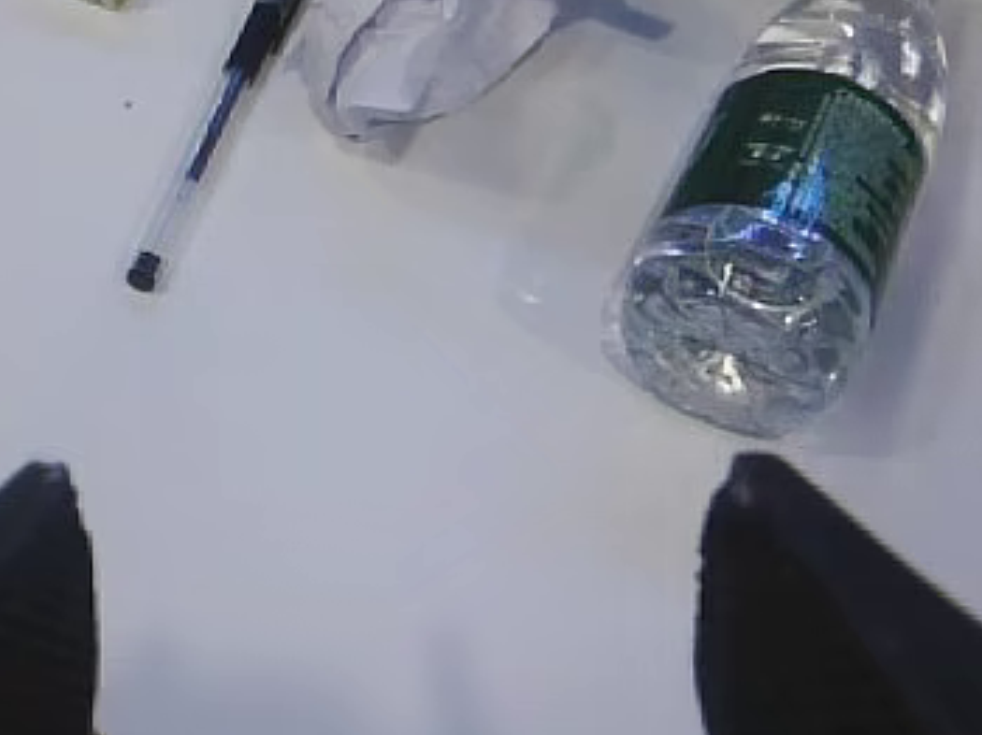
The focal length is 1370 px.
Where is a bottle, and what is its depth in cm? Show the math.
Position in the image: (789, 186)
Edge pixels: (701, 128), (905, 230)
Size in pixels = √((905 − 701)² + (230 − 128)²) = 228 px
Actual size ≈ 5.8 cm
Distance from the camera = focal length × actual size / size in pixels = 1370 × 5.8 / 228 = 34.9 cm
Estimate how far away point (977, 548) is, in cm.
34.9
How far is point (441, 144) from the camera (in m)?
0.43
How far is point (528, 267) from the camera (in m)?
0.40
